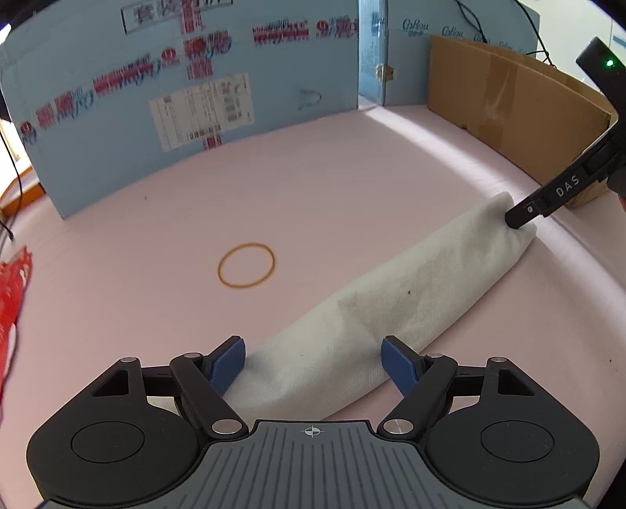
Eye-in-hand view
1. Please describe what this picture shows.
The picture shows a dark gripper with blue-padded fingers at a folded white cloth on a pale pink surface, with another dark device touching the cloth's far end, a rubber-band-like loop nearby, and blue and brown cardboard boxes behind.
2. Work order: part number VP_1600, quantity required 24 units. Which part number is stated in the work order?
The stated part number is VP_1600.
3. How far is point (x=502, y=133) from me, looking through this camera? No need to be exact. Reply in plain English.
That's 307 millimetres.
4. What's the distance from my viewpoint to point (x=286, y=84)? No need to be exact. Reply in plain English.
Estimated at 334 millimetres.
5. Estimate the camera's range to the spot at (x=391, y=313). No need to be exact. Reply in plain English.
It's 158 millimetres away.
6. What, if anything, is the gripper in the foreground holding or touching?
A folded piece of white cloth.
